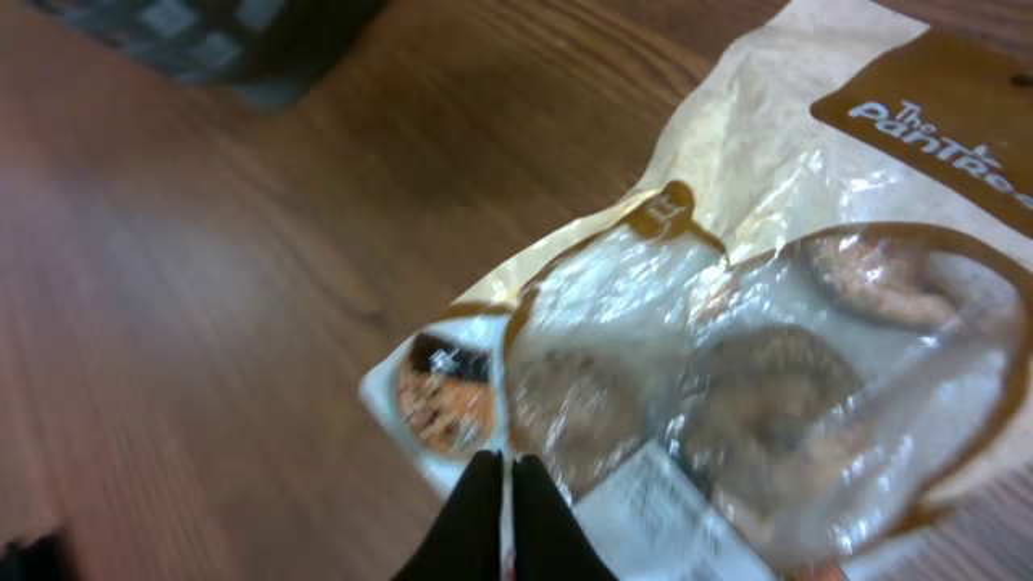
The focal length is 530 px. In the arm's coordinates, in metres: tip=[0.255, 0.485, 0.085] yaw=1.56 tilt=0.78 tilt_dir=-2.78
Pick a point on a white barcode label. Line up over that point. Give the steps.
White barcode label: at (648, 501)
Going straight down, the gripper lands at: (583, 467)
Gap right in the picture ≈ 0.017 m
Gap up in the picture ≈ -0.008 m
Picture right, in the arm's axes = (cos(yaw), sin(yaw)) = (cos(1.56), sin(1.56)) = (0.011, 1.000)
Picture up, in the arm's axes = (-sin(yaw), cos(yaw)) = (-1.000, 0.011)
Move = gap right × picture right + gap up × picture up = 0.017 × (0.011, 1.000) + (-0.008) × (-1.000, 0.011) = (0.008, 0.017) m
Goal = tip + move = (0.255, 0.485) + (0.008, 0.017) = (0.263, 0.502) m
Distance to move = √(0.008² + 0.017²) = 0.019 m
Already lined up (within 0.02 m)? 0.019 < 0.02, so yes
